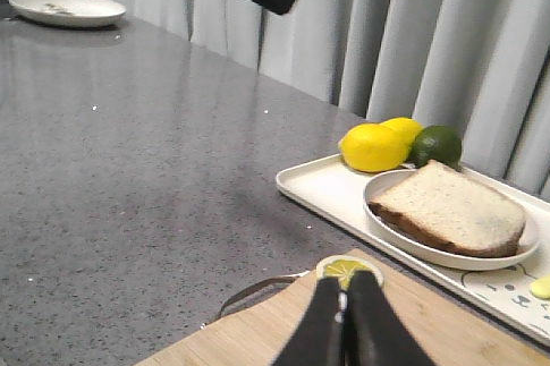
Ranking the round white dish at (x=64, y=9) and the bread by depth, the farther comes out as the round white dish.
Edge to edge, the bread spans 5.4 in.
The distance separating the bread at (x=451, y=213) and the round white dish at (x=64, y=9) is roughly 41.4 in.
